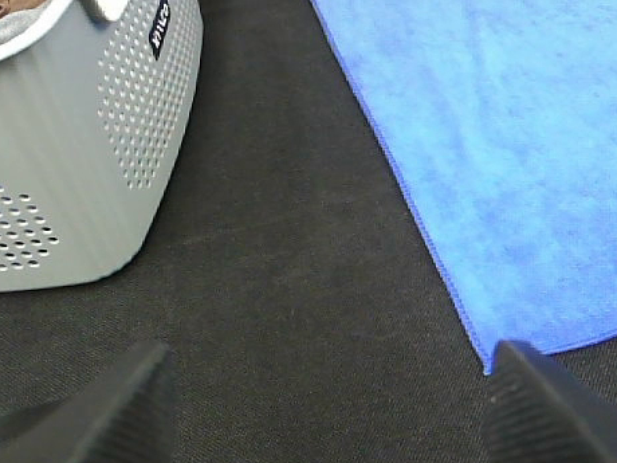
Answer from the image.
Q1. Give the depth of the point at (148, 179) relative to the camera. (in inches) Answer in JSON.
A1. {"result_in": 18.0}

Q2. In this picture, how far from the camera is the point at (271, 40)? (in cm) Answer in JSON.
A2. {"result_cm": 60.6}

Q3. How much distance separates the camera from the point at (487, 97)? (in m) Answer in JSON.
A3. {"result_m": 0.530}

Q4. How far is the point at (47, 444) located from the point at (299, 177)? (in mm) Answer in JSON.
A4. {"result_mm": 417}

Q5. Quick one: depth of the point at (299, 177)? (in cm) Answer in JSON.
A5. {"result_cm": 49.5}

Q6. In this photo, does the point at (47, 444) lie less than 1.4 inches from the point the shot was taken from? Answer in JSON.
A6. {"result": false}

